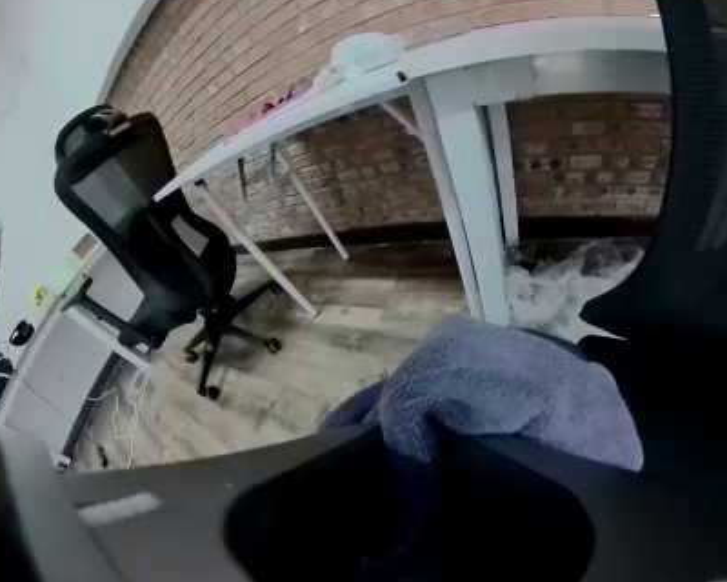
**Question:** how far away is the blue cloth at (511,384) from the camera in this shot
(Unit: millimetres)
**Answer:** 86 millimetres

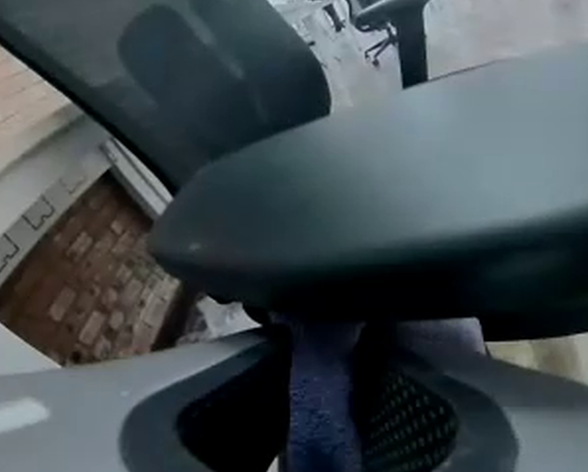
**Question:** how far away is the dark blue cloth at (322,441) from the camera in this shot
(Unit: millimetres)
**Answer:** 101 millimetres

